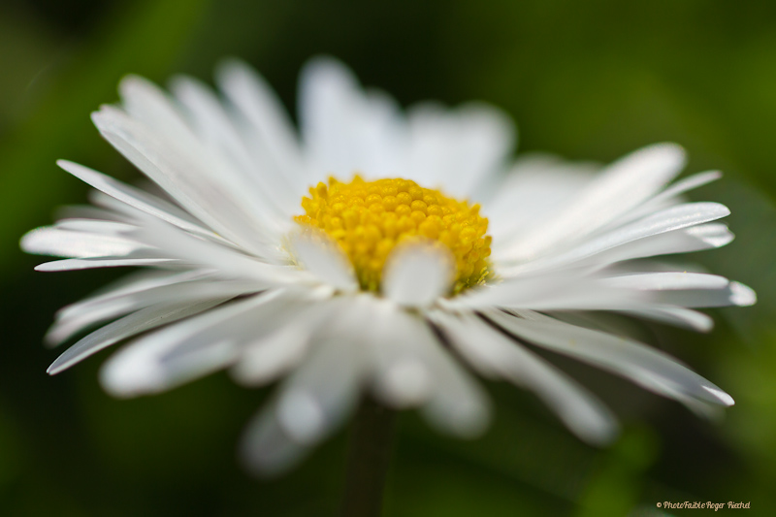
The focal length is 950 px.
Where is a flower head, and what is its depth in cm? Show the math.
Location: (376, 257)
Endpoints: (27, 234), (749, 292)
Size in the image = √((749 − 27)² + (292 − 234)²) = 724 px
Real size ≈ 2.4 cm
Distance from the camera = focal length × real size / size in the image = 950 × 2.4 / 724 = 3.1 cm
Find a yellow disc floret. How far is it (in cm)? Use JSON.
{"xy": [397, 224], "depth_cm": 3.5}
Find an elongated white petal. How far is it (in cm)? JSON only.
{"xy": [613, 355], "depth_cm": 2.8}
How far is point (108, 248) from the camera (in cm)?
3.0
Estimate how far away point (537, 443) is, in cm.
4.4
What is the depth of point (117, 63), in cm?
4.5
